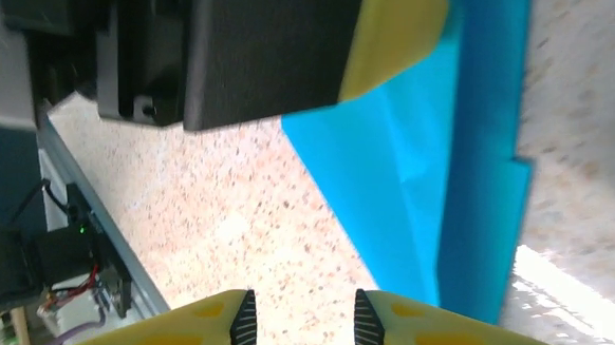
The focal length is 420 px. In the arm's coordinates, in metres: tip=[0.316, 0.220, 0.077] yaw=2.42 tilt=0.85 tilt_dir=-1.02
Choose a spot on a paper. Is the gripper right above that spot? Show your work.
Paper: at (424, 184)
Where the gripper would land: (457, 225)
Error right in the picture ≈ -0.013 m
Error up in the picture ≈ 0.011 m
Picture right, in the arm's axes = (cos(yaw), sin(yaw)) = (cos(2.42), sin(2.42)) = (-0.751, 0.661)
Picture up, in the arm's axes = (-sin(yaw), cos(yaw)) = (-0.661, -0.751)
Move = error right · picture right + error up · picture up = -0.013 · (-0.751, 0.661) + 0.011 · (-0.661, -0.751) = (0.002, -0.017) m
Goal = tip + move = (0.316, 0.220) + (0.002, -0.017) = (0.318, 0.203) m
Length of the move = √(0.002² + (-0.017)²) = 0.017 m
Lined up (within 0.02 m)? 0.017 < 0.02, so yes
